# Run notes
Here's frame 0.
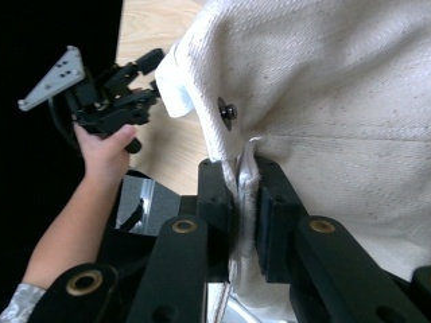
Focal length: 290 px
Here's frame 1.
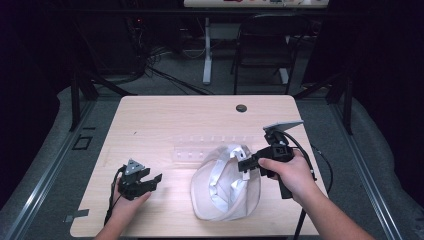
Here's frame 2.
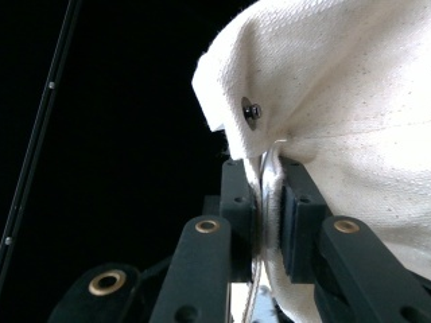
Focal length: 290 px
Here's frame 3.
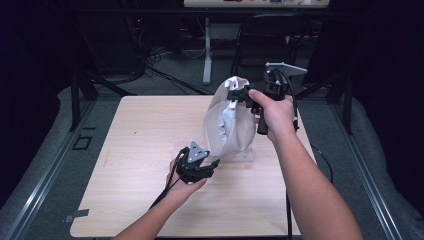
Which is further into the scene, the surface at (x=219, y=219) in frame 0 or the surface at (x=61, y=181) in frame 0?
the surface at (x=61, y=181) in frame 0
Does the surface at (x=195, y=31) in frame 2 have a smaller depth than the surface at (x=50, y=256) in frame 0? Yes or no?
no
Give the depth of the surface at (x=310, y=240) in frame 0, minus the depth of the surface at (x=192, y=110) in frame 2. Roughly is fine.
-109 cm
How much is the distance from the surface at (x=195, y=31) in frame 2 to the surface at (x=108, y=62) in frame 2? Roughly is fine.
35 cm
